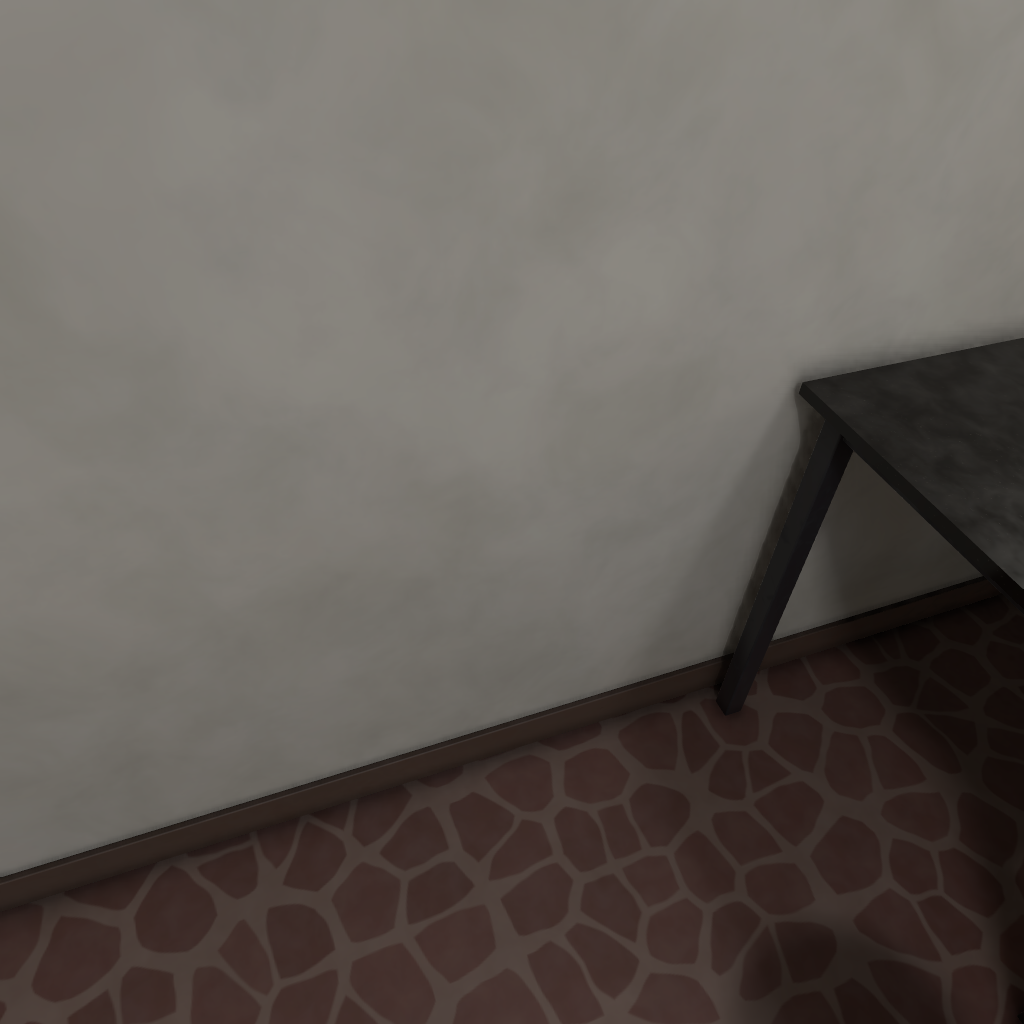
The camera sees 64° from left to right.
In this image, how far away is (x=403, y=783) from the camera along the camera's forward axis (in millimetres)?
1394

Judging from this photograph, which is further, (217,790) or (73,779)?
(217,790)

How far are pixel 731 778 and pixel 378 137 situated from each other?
3.902 ft

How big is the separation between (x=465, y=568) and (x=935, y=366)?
690 mm

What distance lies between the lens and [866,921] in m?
1.270

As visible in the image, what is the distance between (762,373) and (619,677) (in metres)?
0.626

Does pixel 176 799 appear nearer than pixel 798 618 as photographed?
Yes

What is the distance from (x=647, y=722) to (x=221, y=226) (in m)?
1.144

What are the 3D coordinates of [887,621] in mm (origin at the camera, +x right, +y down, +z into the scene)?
(761, 222, 1661)

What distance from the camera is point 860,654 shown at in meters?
1.644

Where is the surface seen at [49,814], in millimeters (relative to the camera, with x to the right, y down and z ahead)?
(-635, 415, 1125)

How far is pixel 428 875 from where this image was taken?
1289 millimetres

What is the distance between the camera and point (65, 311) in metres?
0.686

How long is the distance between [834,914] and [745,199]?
1.072 meters

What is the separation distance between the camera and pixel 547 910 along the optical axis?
1.259 m

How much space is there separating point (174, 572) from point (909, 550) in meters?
1.264

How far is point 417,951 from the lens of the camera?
120.8 cm

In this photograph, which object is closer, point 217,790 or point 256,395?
point 256,395

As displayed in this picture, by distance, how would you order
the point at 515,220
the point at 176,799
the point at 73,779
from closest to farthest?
1. the point at 515,220
2. the point at 73,779
3. the point at 176,799

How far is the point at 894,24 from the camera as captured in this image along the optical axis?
78.5cm

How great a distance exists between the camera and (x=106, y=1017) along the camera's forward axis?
3.704ft

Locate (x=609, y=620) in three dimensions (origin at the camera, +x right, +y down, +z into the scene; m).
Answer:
(0.156, 0.173, 1.307)

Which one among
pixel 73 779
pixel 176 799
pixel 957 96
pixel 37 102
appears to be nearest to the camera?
pixel 37 102
